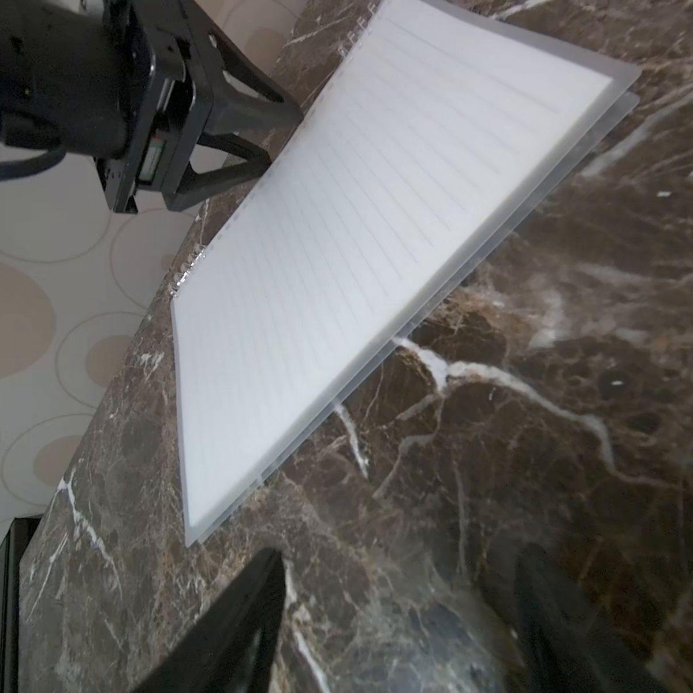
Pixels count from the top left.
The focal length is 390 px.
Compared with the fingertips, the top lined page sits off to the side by 2.3 cm right.
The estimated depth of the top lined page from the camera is 18.3 cm.
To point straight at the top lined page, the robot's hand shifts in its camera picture up.
